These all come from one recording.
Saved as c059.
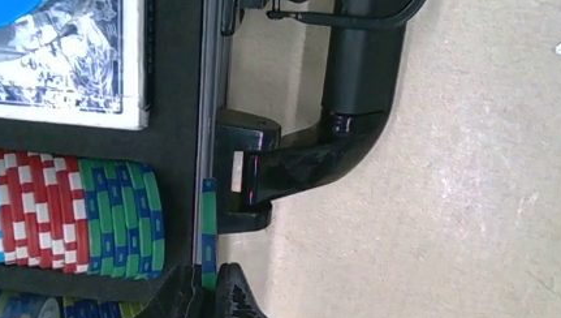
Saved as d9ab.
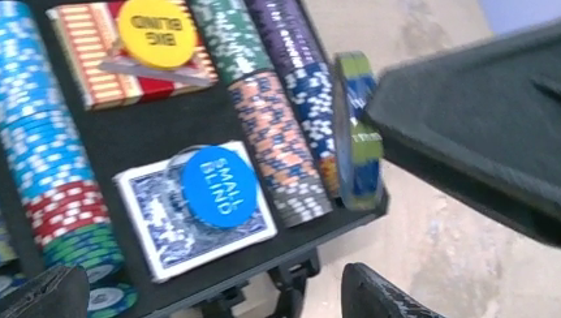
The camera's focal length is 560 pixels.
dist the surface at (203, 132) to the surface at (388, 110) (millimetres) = 250
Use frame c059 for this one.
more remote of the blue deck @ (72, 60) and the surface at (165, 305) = blue deck @ (72, 60)
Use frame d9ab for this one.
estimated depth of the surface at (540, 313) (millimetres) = 599
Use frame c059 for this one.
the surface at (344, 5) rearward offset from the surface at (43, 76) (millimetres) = 27
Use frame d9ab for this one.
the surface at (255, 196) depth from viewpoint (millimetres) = 341
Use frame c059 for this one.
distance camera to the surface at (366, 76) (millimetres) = 183
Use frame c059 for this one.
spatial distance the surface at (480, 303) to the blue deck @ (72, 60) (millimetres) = 189
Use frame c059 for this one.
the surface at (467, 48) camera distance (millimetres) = 202
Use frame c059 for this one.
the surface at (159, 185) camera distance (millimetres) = 165
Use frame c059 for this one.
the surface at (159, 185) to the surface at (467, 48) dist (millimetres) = 117
